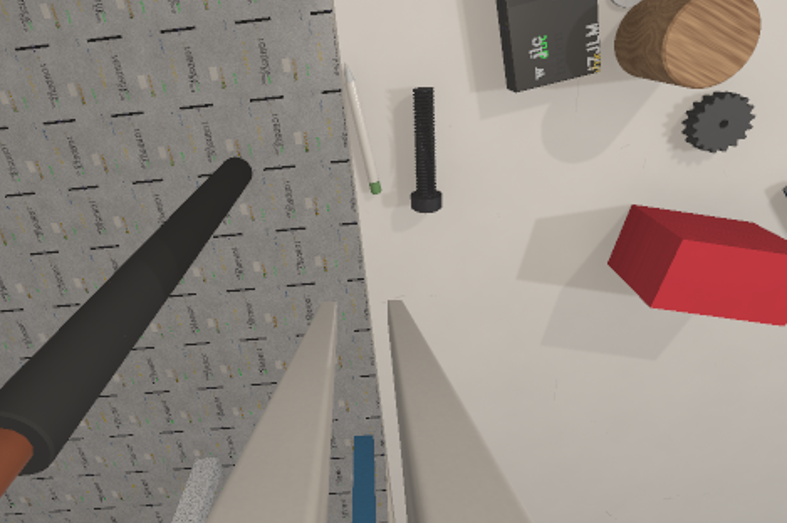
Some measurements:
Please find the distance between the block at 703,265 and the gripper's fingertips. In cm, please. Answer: 32.1 cm.
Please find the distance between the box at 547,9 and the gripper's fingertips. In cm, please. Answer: 27.4 cm.
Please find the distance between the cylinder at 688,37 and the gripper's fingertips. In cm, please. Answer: 28.2 cm.
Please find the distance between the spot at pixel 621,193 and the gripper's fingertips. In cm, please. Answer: 33.9 cm.
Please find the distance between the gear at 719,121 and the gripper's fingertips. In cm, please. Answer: 35.8 cm.
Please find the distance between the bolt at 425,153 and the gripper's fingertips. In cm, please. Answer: 24.6 cm.
